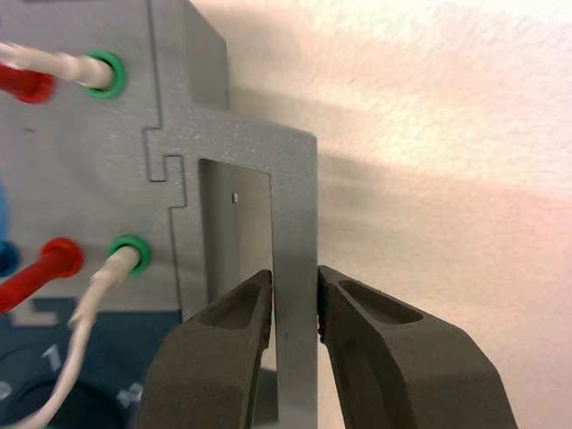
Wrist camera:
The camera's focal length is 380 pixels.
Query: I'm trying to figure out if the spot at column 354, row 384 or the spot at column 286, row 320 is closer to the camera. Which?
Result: Looks like the spot at column 354, row 384.
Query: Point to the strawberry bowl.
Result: I'd need a view that shows the strawberry bowl, and this one doesn't.
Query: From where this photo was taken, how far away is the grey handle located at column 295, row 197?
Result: Close to 12.1 centimetres.
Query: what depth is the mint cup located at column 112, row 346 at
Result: There isn't a mint cup in this view.
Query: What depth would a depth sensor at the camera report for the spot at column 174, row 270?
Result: Approximately 12.5 centimetres.
